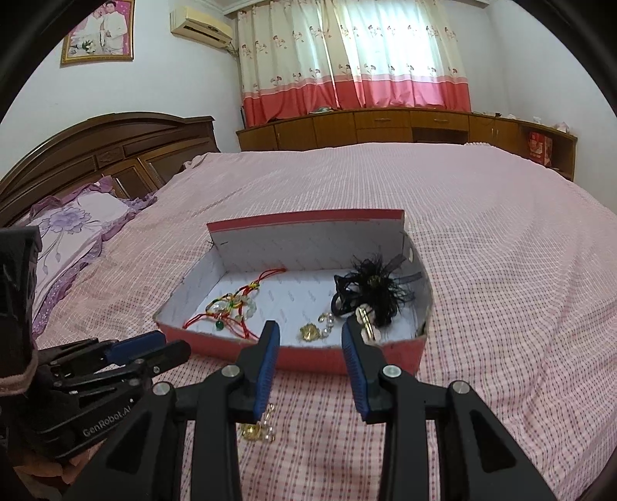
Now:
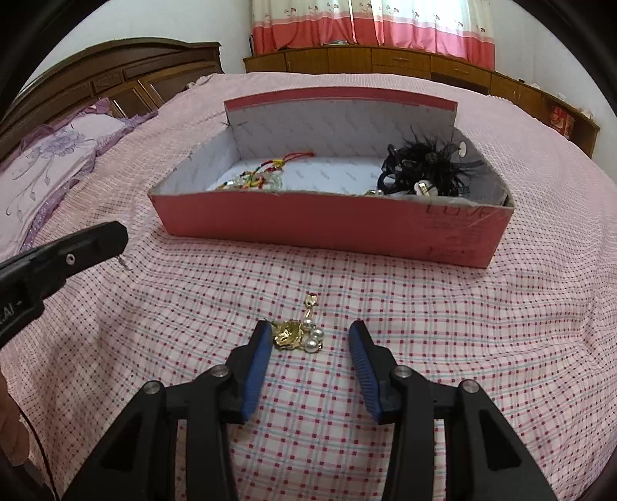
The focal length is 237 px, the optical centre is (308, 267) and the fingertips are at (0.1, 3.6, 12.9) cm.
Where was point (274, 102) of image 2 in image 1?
[248, 226]
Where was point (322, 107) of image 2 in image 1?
[287, 230]
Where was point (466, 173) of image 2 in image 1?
[404, 290]
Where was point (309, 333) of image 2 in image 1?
[265, 430]
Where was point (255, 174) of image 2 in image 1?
[235, 297]
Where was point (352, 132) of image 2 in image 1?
[315, 249]
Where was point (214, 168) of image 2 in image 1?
[204, 285]
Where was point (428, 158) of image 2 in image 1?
[369, 282]
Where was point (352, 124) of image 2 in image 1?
[314, 242]
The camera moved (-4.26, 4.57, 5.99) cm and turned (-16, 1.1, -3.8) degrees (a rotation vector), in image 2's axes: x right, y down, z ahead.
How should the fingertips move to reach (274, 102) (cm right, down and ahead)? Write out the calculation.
In image 1: (248, 226)
Lens distortion: too large to triangulate
Estimated depth ≈ 22.1 cm
Right of the camera ≈ -3.9 cm
Down from the camera ≈ -18.9 cm
Offset = (right, down, depth) − fingertips = (-3.9, -18.9, 22.1) − (0.1, 3.6, 12.9) = (-4.0, -22.5, 9.2) cm
Would the fingertips close on that exact spot? no
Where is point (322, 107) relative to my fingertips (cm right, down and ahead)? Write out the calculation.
In image 1: (287, 230)
Lens distortion: too large to triangulate
Estimated depth ≈ 21.8 cm
Right of the camera ≈ 1.5 cm
Down from the camera ≈ -17.7 cm
Offset = (right, down, depth) − fingertips = (1.5, -17.7, 21.8) − (0.1, 3.6, 12.9) = (1.4, -21.3, 8.9) cm
Would the fingertips close on that exact spot? no
